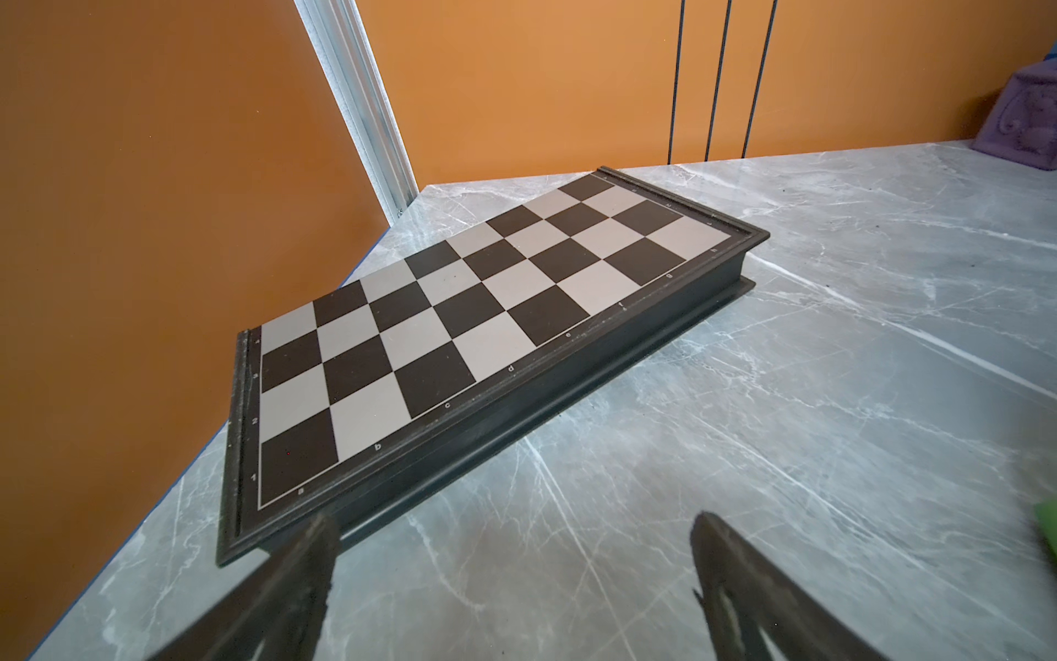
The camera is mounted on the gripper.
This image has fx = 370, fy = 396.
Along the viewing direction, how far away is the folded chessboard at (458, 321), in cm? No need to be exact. The depth is 22 cm.
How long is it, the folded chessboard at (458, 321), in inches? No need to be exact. I'd say 12 in.
